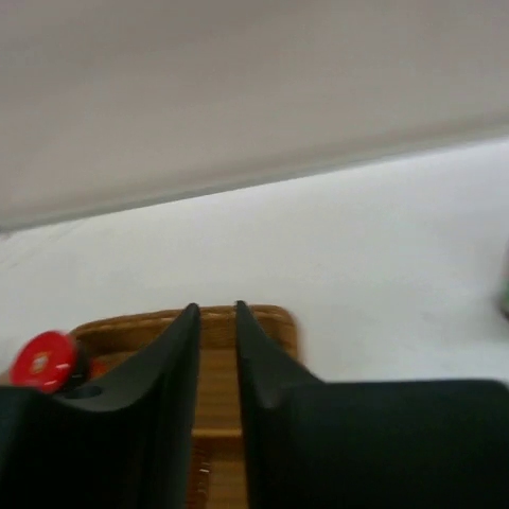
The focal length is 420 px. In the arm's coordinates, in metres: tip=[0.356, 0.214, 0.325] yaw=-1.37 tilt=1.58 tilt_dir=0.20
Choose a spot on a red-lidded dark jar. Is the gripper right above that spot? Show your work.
Red-lidded dark jar: at (53, 363)
Spot straight below the gripper: (343, 490)
Offset right in the picture ≈ -0.222 m
Offset up in the picture ≈ 0.090 m
Picture right, in the arm's axes = (cos(yaw), sin(yaw)) = (cos(-1.37), sin(-1.37)) = (0.199, -0.980)
Picture up, in the arm's axes = (-sin(yaw), cos(yaw)) = (0.980, 0.199)
Move = offset right × picture right + offset up × picture up = -0.222 × (0.199, -0.980) + 0.090 × (0.980, 0.199) = (0.044, 0.235) m
Target = tip + move = (0.356, 0.214) + (0.044, 0.235) = (0.400, 0.449) m
Length of the move = √(0.044² + 0.235²) = 0.239 m
Lined up (within 0.02 m)? 0.239 ≥ 0.02, so no
